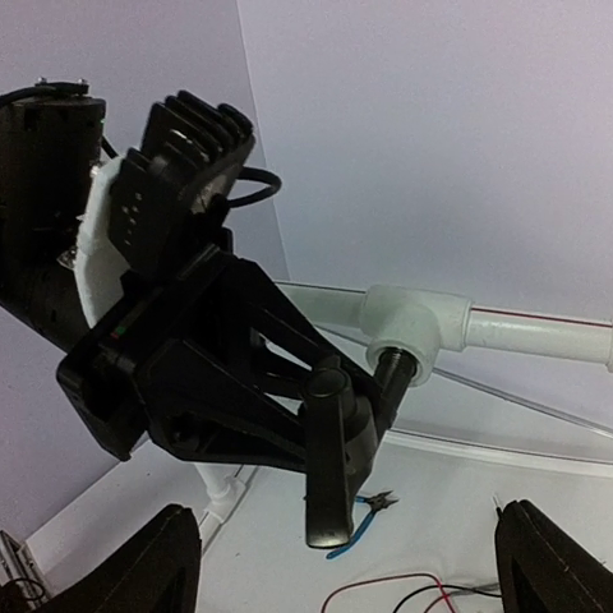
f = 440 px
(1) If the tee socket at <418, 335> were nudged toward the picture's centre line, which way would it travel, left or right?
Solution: left
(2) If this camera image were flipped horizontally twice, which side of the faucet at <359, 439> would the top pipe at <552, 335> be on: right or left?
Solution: right
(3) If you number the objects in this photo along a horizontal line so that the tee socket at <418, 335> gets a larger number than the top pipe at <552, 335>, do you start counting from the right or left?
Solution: right
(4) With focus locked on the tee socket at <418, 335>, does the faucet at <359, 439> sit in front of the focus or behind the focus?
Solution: in front of the focus
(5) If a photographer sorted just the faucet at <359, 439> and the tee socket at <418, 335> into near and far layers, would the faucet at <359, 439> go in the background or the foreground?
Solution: the foreground
